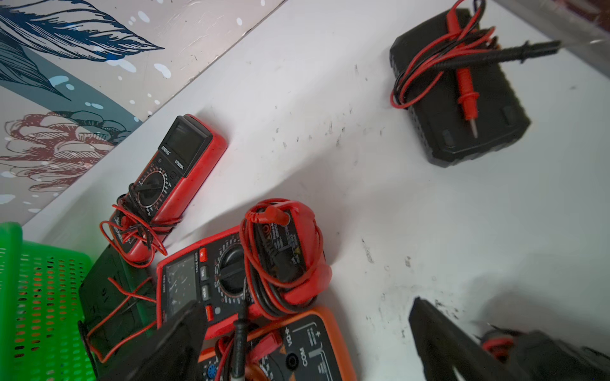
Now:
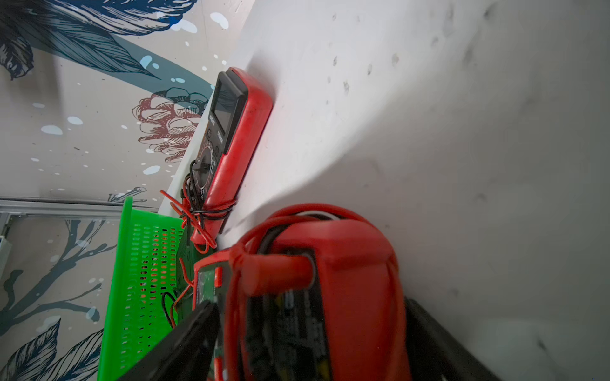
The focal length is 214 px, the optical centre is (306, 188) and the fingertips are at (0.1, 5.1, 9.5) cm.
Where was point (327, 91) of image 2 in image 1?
[272, 145]
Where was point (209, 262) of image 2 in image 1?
[187, 251]
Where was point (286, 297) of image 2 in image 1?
[273, 234]
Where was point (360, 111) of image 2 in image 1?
[293, 158]
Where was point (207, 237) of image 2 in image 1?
[155, 248]
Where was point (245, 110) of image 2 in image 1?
[208, 147]
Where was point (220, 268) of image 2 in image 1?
[204, 248]
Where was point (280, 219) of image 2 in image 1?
[262, 204]
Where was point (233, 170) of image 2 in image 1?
[187, 190]
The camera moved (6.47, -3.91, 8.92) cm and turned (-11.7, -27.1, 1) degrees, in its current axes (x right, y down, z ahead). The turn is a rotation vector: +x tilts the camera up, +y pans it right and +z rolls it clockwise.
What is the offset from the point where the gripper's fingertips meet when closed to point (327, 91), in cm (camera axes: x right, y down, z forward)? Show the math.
In image 1: (272, 145)
Lens distortion: small
With the camera's turn undone = (272, 145) rotated by (11.7, 27.1, -1) degrees = (376, 93)
Disparity in x = 376 − 327 = 49 px
Pixels from centre = 376 − 306 = 70 px
Depth = (focal length × move right − pixels from centre × move ahead) ÷ disparity = (214 × 6.47 − 70 × 8.92) ÷ 49 = (1384.58 − 624.4) ÷ 49 = 760.18 ÷ 49 = 15.5 cm
Right of the camera ≈ 1.5 cm
Down from the camera ≈ -6.5 cm
From the fingertips = (right, down, depth) − fingertips = (1.5, -6.5, 15.5) − (0.1, 5.1, 9.5) = (1.4, -11.6, 6.0) cm
Would closing now pinch that exact spot? no
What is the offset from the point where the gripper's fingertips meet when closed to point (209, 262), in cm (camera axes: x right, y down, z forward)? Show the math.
In image 1: (187, 251)
Lens distortion: small
With the camera's turn undone = (187, 251) rotated by (11.7, 27.1, -1) degrees = (301, 201)
Disparity in x = 301 − 209 = 92 px
Pixels from centre = 301 − 306 = -5 px
Depth = (focal length × move right − pixels from centre × move ahead) ÷ disparity = (214 × 6.47 − (-5) × 8.92) ÷ 92 = (1384.58 − (-44.6)) ÷ 92 = 1429.18 ÷ 92 = 15.5 cm
Right of the camera ≈ -6.9 cm
Down from the camera ≈ 5.0 cm
From the fingertips = (right, down, depth) − fingertips = (-6.9, 5.0, 15.5) − (0.1, 5.1, 9.5) = (-7.0, -0.1, 6.0) cm
Would closing now pinch that exact spot? no
